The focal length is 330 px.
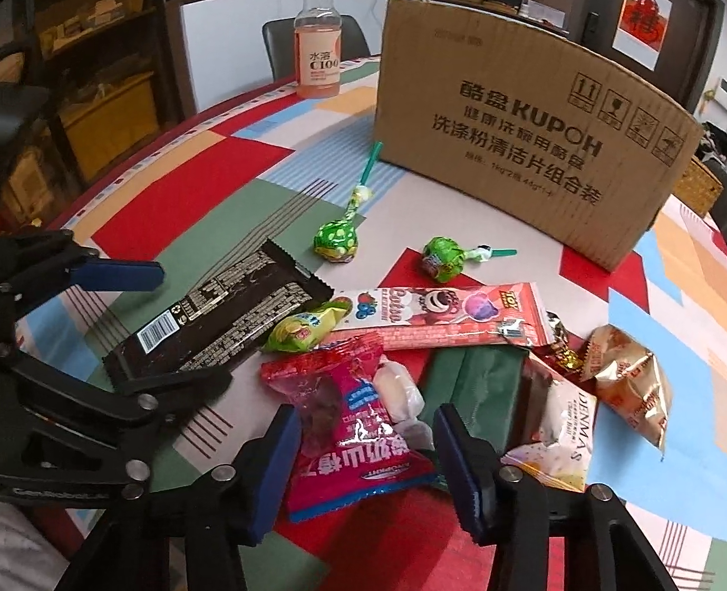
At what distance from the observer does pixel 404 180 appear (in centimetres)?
25.7

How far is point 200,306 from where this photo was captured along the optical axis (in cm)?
15.5

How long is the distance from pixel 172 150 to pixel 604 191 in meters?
0.406

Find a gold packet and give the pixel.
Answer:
[630,383]

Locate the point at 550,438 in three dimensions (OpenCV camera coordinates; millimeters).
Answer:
(77, 57, 108)

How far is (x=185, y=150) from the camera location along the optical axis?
291 millimetres

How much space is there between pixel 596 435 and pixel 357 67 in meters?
0.629

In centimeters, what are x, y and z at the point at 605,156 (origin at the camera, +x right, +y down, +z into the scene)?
(15.5, -9.5, 15.3)

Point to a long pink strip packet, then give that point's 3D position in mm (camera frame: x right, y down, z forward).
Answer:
(440, 317), at (37, 10, 153)

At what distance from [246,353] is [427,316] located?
0.293 feet

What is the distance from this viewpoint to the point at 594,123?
0.144 m

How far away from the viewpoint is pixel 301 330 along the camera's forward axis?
14.4 centimetres

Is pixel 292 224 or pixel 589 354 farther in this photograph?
pixel 292 224

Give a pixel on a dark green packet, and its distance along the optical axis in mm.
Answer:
(477,383), 141 mm

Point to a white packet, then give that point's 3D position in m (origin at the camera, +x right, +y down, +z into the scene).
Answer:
(559, 430), at (0.081, 0.054, 0.108)

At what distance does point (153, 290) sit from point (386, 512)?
18.6 centimetres

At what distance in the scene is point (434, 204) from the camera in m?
0.238

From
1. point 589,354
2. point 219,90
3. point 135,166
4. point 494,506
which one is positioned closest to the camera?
point 494,506

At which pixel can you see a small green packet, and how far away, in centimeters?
(303, 327), 14.5 centimeters

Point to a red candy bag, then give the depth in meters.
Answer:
(348,430), 0.111 meters

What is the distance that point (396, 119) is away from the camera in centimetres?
23.2

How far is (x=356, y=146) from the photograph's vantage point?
29.1 cm

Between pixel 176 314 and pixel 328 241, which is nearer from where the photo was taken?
pixel 176 314
